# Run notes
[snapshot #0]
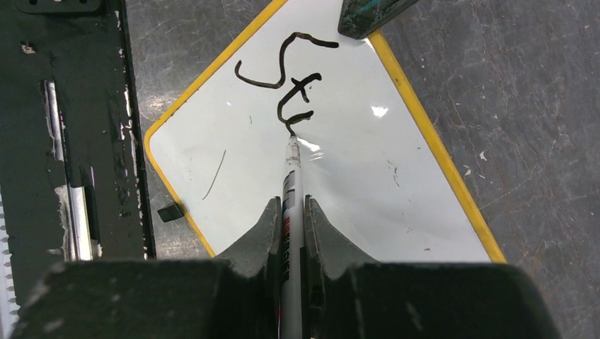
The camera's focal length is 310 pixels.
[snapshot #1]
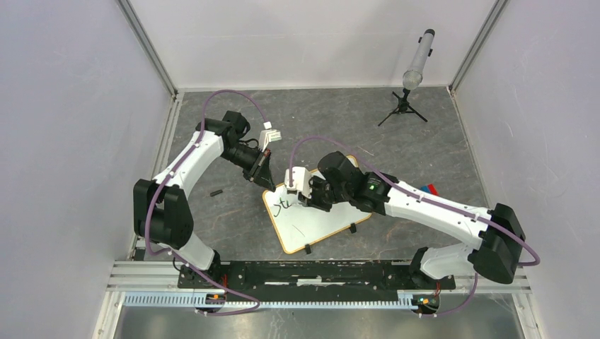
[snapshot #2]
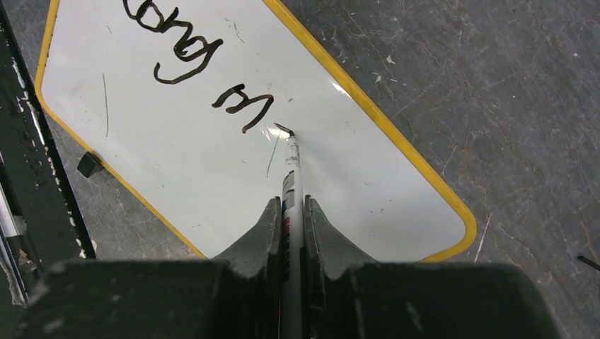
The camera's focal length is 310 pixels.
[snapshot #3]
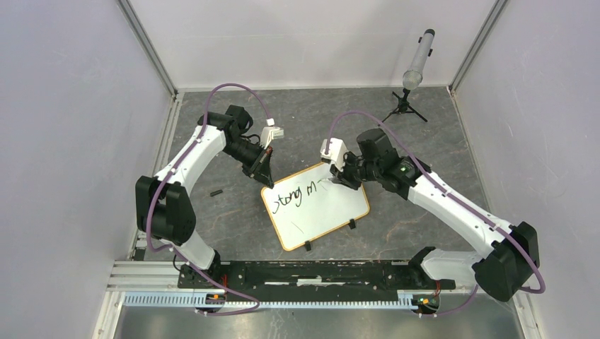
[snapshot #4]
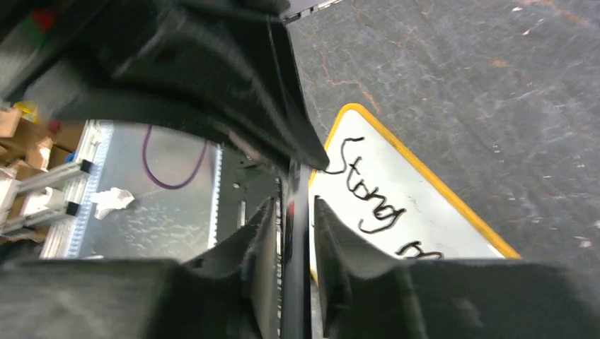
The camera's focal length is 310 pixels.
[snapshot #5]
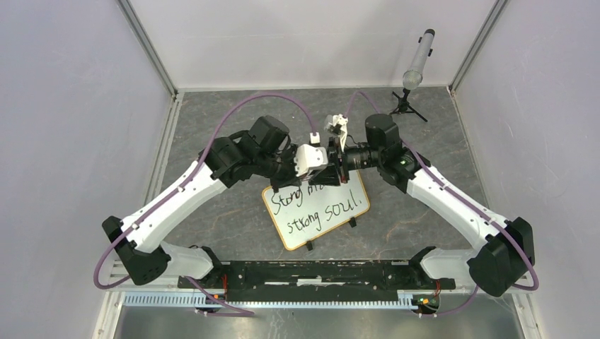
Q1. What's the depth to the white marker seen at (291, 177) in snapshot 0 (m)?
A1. Estimated at 0.155 metres.

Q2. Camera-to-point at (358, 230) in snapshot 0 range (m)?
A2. That's 0.199 metres.

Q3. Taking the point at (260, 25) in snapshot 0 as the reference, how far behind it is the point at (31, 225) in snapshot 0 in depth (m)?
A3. Roughly 0.099 metres farther from the camera.

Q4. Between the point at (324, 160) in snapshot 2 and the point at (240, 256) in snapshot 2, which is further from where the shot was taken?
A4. The point at (324, 160) in snapshot 2 is further.

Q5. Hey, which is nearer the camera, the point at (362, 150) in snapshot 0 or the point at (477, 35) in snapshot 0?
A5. That would be the point at (362, 150) in snapshot 0.

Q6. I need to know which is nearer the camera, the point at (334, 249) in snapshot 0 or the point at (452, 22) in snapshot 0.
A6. The point at (334, 249) in snapshot 0, I think.

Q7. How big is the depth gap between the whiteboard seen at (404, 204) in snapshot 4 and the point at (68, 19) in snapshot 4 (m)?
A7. 0.173 metres.

